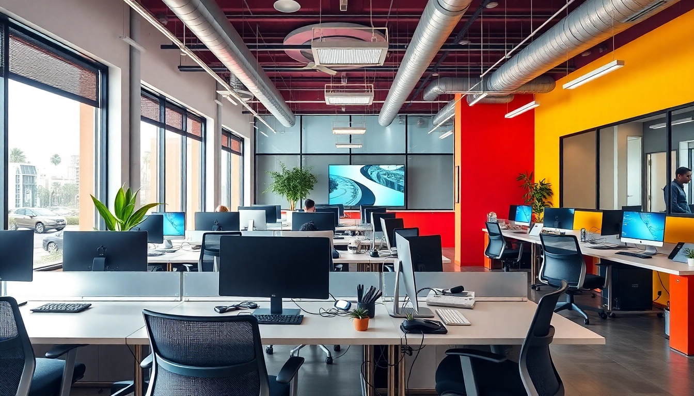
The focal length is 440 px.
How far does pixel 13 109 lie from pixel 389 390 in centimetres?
444

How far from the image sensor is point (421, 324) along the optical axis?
240 cm

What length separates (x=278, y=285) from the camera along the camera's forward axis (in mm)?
2625

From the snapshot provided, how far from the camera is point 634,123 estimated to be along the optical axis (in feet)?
22.8

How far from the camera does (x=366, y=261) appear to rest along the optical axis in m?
4.86

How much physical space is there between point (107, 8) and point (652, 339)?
730 centimetres

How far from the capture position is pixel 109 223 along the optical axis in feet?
14.4

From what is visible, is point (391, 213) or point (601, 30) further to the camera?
point (391, 213)

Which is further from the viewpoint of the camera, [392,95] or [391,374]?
[392,95]

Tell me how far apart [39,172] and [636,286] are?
7.14m

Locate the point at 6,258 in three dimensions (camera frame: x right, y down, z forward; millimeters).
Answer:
(-2259, 403, 2908)

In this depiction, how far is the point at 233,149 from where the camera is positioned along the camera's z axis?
1223 centimetres

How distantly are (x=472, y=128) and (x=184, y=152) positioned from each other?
6.05m

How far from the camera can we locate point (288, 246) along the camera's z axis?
262cm

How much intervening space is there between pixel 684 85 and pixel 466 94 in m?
3.30

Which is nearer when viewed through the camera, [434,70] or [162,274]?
[162,274]

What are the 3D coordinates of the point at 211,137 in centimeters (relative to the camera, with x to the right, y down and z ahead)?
(-306, -136, 987)

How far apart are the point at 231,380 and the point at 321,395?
62.6 inches

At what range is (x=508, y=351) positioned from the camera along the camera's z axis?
10.1 feet

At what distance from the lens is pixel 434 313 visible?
2.73m

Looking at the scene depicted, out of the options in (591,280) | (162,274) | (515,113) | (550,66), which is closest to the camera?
(162,274)

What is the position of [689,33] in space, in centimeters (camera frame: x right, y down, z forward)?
(415, -199, 530)

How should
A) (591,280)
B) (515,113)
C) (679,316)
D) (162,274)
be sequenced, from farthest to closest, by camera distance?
(515,113) > (591,280) > (679,316) > (162,274)
